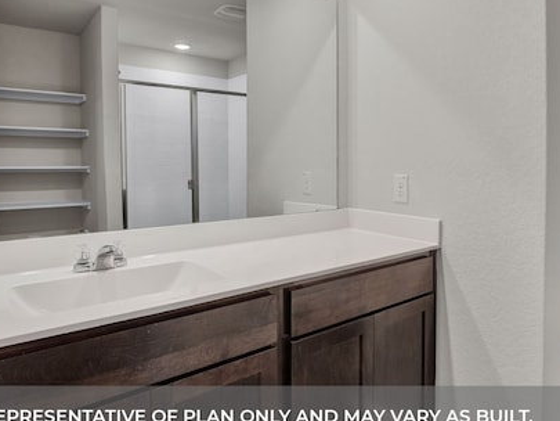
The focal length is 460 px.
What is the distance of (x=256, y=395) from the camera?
4.08 ft

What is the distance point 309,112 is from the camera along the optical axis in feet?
6.63

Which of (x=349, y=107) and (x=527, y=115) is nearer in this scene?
(x=527, y=115)

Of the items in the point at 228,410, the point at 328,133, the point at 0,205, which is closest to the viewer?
the point at 228,410

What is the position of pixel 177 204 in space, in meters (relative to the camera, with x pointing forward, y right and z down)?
(1.70, -0.36, -0.02)

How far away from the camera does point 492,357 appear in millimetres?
1521

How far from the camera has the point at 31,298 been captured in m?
1.28

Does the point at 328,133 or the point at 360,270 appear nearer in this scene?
the point at 360,270

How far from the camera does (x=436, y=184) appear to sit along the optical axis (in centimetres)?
167

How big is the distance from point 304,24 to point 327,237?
3.04ft

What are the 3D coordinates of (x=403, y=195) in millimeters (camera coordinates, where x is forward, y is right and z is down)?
(1814, 500, -59)

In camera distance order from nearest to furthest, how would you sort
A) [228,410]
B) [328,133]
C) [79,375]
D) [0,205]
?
[79,375]
[228,410]
[0,205]
[328,133]

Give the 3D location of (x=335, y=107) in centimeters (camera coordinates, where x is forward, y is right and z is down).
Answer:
(205, 25, -47)

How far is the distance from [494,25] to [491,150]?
415mm

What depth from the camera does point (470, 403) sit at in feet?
5.24

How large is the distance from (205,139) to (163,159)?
184mm

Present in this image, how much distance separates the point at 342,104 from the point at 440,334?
1.07 metres

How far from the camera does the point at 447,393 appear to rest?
5.53ft

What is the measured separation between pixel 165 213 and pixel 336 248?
618mm

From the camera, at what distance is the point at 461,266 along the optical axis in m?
1.60

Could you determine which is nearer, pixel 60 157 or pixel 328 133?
pixel 60 157

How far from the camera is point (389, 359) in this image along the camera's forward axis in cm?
155

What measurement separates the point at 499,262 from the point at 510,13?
82 cm
